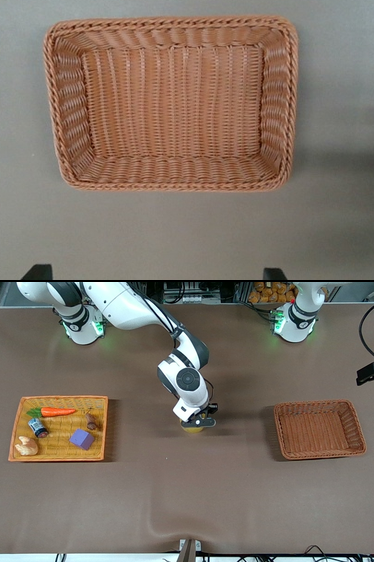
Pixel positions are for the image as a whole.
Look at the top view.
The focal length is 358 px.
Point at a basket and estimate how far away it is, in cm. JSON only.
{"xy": [171, 103], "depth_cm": 56.1}
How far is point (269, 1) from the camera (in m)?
0.512
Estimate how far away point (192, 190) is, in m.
0.534
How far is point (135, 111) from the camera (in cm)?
56.7
